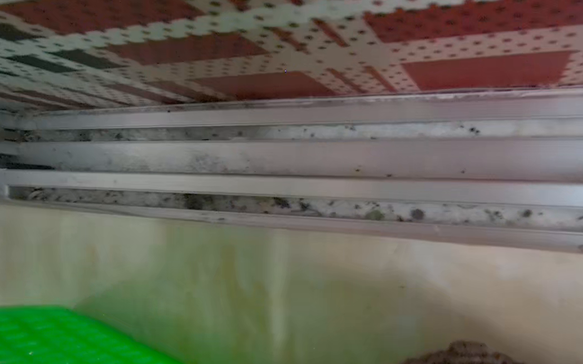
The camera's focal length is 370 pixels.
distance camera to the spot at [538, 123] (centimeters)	14.9
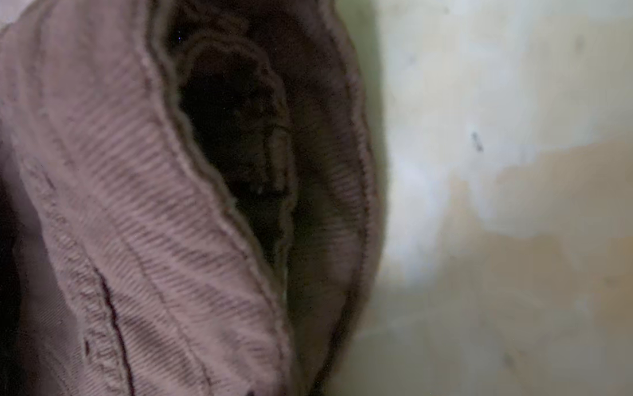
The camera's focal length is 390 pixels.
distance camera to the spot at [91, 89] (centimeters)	6.3
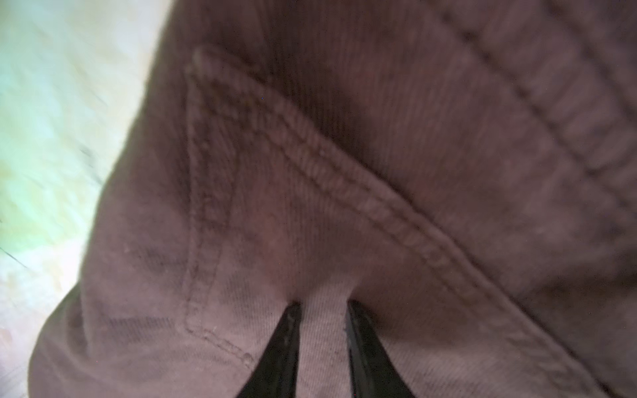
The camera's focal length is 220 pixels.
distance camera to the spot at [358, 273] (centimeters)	8.8
